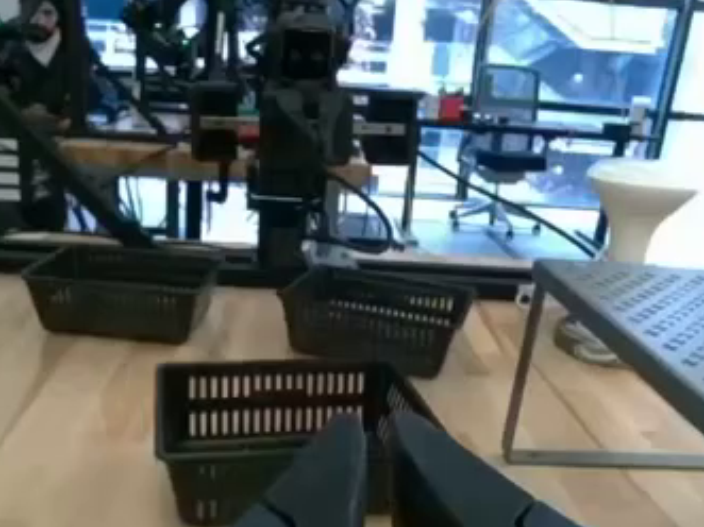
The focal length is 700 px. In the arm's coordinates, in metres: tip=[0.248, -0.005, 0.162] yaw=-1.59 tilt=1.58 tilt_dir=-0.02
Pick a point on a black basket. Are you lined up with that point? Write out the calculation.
Black basket: pixel (245, 411)
Going straight down, the gripper lands: below the image
Offset right in the image ~ -0.058 m
Offset up in the image ~ 0.321 m
Image right, in the arm's axes = (cos(yaw), sin(yaw)) = (cos(-1.59), sin(-1.59)) = (-0.019, -1.000)
Image up, in the arm's axes = (-sin(yaw), cos(yaw)) = (1.000, -0.019)
Move = offset right * image right + offset up * image up = -0.058 * (-0.019, -1.000) + 0.321 * (1.000, -0.019) = (0.322, 0.052) m
New position = tip + move = (0.248, -0.005) + (0.322, 0.052) = (0.570, 0.047) m
Length of the move = sqrt(0.322**2 + 0.052**2) = 0.326 m
Lined up (within 0.02 m)? 0.326 >= 0.02, so no
